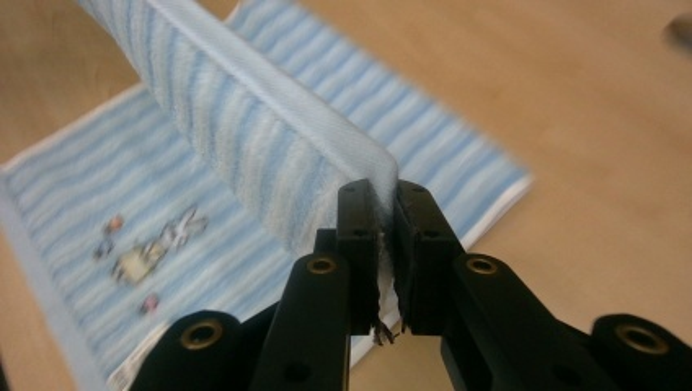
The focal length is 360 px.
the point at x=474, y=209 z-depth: 22.6 centimeters
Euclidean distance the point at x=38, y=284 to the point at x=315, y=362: 24.5 centimeters
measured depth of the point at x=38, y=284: 21.3 centimeters
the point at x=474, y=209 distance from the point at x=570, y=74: 14.6 centimeters
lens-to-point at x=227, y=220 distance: 22.9 centimeters
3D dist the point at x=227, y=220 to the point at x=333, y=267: 17.3 centimeters
